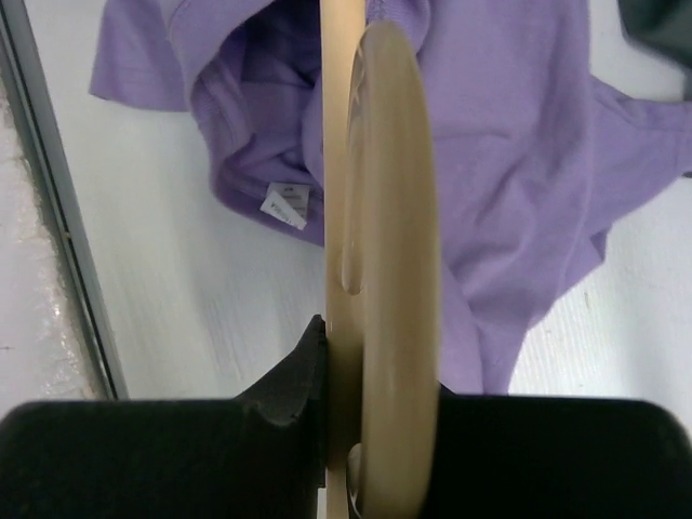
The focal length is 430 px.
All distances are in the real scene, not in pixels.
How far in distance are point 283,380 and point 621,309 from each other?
0.237 meters

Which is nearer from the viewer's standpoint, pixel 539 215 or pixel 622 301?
pixel 539 215

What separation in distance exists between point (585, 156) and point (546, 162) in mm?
17

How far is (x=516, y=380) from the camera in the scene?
0.249 meters

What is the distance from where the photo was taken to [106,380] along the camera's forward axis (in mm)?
237

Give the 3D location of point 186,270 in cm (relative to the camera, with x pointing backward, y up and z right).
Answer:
(-23.6, -0.5, -9.2)

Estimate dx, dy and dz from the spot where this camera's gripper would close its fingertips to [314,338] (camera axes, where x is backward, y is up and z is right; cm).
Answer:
(2.8, 0.2, -0.9)

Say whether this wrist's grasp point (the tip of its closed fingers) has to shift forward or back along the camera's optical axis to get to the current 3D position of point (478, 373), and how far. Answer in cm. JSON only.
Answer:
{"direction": "forward", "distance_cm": 4.7}

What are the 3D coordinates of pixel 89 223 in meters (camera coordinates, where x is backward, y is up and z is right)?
(-0.232, 0.022, -0.144)

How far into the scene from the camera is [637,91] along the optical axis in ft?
0.799

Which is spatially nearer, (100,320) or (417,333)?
(417,333)

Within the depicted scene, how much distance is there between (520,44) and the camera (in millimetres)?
201

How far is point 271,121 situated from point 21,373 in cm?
19.2

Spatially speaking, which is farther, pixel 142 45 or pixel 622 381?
pixel 622 381

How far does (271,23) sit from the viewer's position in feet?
0.655

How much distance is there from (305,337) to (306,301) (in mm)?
118

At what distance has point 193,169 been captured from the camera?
0.763ft

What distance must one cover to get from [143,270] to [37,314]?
0.194 ft

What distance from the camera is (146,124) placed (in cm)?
23.0

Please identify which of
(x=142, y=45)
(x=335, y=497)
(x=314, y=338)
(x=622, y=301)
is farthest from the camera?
(x=622, y=301)

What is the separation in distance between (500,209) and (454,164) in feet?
0.104

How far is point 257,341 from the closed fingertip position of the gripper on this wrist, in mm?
107

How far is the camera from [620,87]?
0.797ft

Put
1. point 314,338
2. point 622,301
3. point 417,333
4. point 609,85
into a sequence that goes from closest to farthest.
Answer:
point 417,333 → point 314,338 → point 609,85 → point 622,301

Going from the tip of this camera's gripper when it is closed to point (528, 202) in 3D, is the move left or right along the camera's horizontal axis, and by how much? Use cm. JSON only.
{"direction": "right", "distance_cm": 8.9}

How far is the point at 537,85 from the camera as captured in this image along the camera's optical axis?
0.205 metres

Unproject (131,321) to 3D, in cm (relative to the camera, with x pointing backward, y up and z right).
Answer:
(-23.6, -3.3, -12.3)
